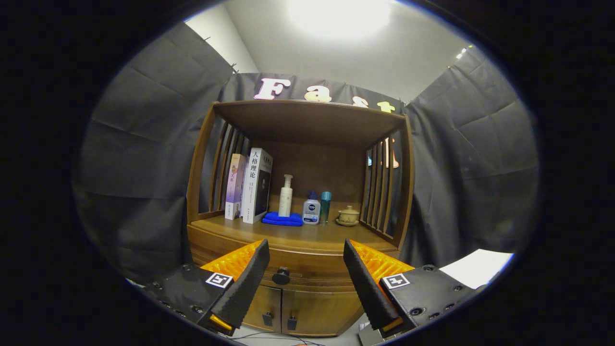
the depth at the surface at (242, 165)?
50.4 cm

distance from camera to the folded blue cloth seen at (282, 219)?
49.4 cm

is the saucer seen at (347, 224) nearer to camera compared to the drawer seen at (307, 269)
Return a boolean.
false

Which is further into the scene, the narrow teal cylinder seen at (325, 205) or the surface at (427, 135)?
the surface at (427, 135)

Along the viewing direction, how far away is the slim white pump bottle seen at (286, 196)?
56.2 cm

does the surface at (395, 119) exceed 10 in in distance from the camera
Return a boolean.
true

